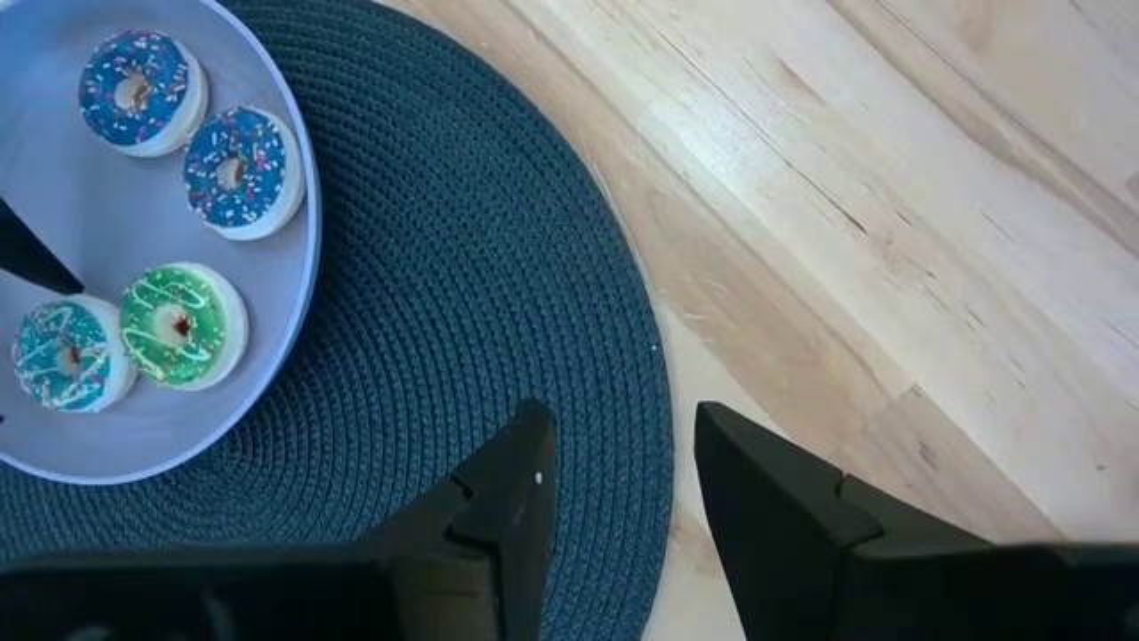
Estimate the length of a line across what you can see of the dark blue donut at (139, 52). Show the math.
Actual size ≈ 4.6 cm
Edges: (102, 135), (164, 35)
Size in pixels = √((164 - 102)² + (135 - 35)²) = 118 px
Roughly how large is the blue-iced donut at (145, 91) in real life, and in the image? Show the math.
Actual size ≈ 5.0 cm
Edges: (93, 56), (193, 128)
Size in pixels = √((193 - 93)² + (128 - 56)²) = 123 px
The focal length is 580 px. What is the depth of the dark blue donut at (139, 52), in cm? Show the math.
Depth = focal length × actual size / size in pixels = 580 × 4.6 / 118 = 22.6 cm
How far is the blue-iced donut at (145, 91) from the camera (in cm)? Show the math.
Depth = focal length × actual size / size in pixels = 580 × 5.0 / 123 = 23.6 cm
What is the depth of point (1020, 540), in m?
0.183
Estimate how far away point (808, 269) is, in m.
0.197
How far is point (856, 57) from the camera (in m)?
0.195
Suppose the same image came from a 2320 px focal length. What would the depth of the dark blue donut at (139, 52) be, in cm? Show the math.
Depth = focal length × actual size / size in pixels = 2320 × 4.6 / 118 = 90.4 cm
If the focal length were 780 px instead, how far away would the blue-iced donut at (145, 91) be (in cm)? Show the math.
Depth = focal length × actual size / size in pixels = 780 × 5.0 / 123 = 31.7 cm
